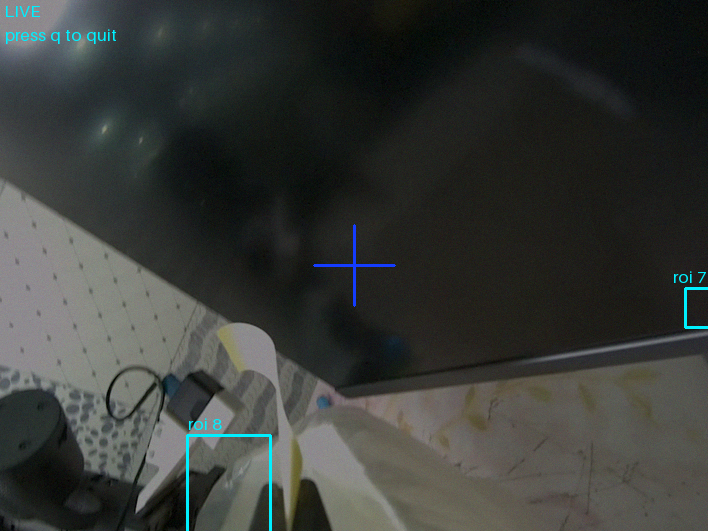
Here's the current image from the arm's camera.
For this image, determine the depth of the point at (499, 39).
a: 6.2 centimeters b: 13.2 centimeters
b
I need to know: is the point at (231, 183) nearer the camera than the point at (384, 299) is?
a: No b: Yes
b
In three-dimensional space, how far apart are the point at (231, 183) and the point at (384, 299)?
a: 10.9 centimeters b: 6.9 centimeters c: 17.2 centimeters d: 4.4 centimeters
a
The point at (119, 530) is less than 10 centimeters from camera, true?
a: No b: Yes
a
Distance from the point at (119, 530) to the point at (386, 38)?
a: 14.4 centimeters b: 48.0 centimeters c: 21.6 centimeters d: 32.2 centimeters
d
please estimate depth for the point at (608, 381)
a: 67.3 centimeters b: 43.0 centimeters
b
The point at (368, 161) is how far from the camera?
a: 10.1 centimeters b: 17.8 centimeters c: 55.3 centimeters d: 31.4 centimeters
b
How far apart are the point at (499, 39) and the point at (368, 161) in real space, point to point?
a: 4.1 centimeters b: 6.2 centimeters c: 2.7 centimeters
b
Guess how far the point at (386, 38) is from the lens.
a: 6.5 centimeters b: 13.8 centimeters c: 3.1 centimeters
b
